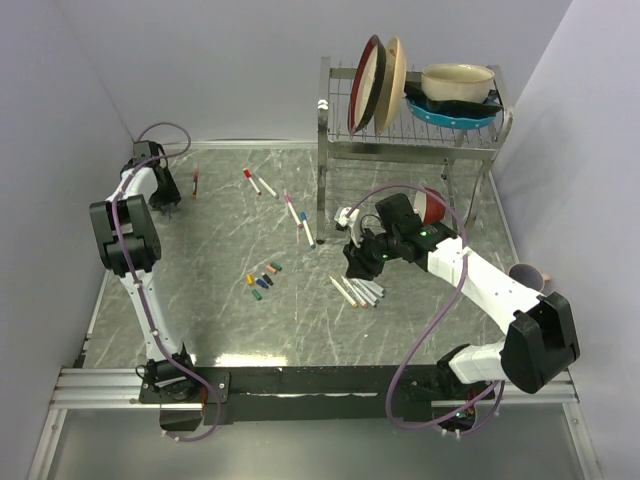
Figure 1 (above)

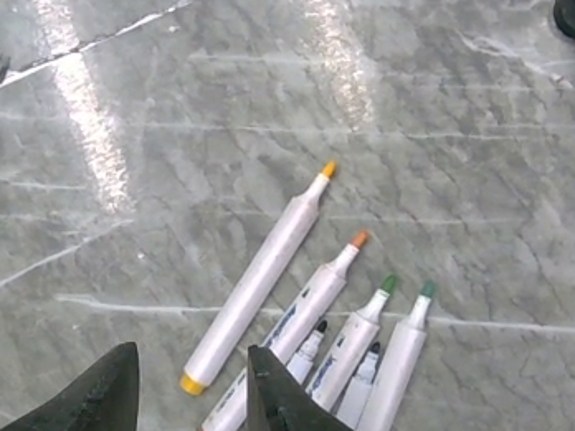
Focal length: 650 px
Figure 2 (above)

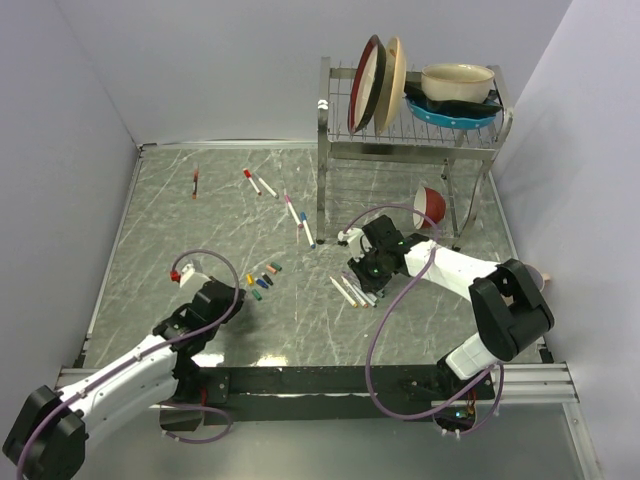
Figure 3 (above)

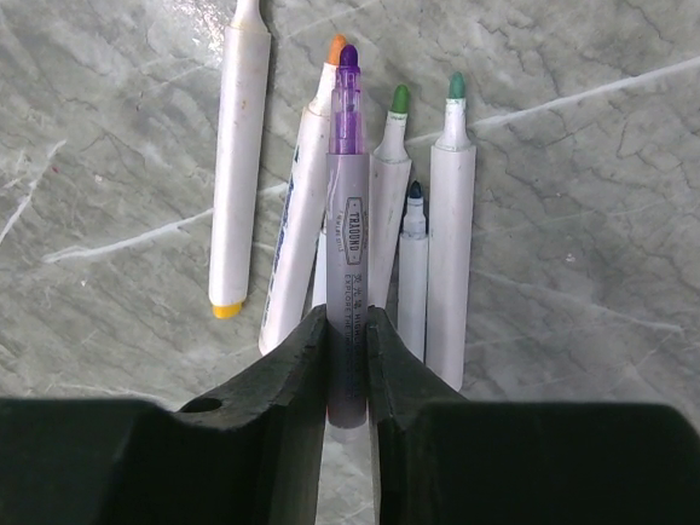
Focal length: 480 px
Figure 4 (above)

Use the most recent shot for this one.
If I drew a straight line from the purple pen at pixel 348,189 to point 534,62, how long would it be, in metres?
Approximately 0.062 metres.

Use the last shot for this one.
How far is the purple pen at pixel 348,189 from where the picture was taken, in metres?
Approximately 0.118 metres.

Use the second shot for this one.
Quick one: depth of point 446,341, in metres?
Approximately 0.270 metres.

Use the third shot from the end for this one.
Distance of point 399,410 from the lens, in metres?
Approximately 0.270 metres.

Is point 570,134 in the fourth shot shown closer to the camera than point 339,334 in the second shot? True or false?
True.

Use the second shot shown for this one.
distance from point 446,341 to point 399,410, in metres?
Approximately 0.035 metres.

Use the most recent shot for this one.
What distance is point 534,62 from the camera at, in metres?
Approximately 0.126 metres.

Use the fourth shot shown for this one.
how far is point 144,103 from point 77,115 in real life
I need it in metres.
Approximately 0.024 metres.

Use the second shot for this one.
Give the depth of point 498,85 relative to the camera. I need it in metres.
Approximately 0.272 metres.

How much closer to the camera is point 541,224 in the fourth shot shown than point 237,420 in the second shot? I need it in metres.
0.119 metres.

